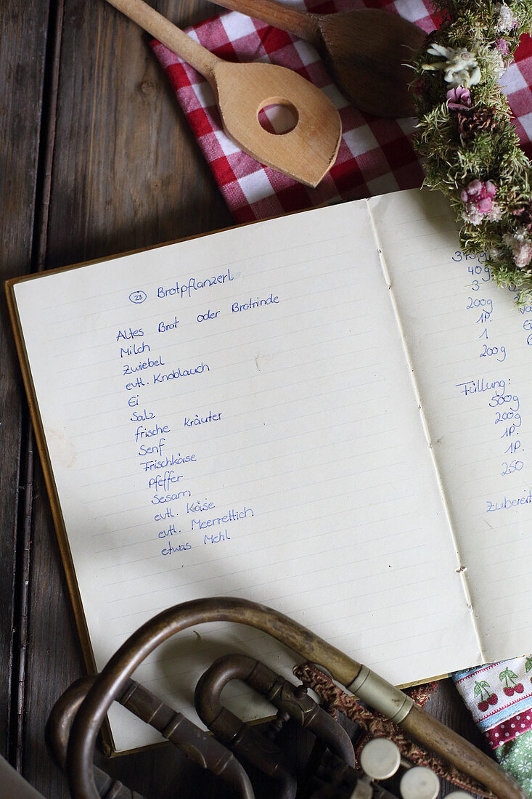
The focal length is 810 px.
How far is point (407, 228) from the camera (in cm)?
33.7
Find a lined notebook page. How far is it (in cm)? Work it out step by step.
Position in the image: (246, 449)
Opposite edges: (134, 257), (394, 680)
Size in the image = √((394 - 134)² + (680 - 257)²) = 497 px
Actual size ≈ 20.5 cm
Distance from the camera = focal length · actual size / size in the image = 810 · 20.5 / 497 = 33.4 cm
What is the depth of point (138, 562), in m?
0.331
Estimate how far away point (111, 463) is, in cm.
33.5
